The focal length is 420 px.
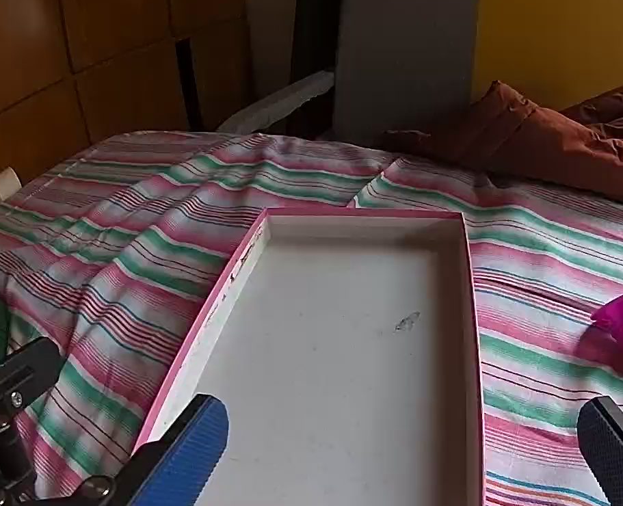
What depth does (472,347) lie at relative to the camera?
0.801 feet

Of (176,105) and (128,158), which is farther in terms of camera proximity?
(176,105)

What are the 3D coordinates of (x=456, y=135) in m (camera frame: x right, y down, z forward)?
(0.166, -0.141, 0.461)

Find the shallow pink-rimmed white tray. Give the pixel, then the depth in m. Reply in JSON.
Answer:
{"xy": [477, 343], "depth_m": 0.235}

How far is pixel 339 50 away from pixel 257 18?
57.6cm

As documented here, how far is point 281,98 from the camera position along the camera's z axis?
939 mm

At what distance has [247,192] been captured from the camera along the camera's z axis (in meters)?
0.504

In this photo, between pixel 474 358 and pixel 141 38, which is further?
pixel 141 38

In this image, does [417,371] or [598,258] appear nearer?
[417,371]

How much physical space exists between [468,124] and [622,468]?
1.448 feet

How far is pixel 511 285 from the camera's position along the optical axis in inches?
12.46

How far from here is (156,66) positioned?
1.136 m

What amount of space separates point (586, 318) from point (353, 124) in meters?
0.955

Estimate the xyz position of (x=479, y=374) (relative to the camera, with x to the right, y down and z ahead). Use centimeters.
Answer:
(9.2, 6.8, 21.5)

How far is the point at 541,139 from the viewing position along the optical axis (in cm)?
40.2

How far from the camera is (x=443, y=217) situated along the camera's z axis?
361mm

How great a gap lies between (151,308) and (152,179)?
0.277m

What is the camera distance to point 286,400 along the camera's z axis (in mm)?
261
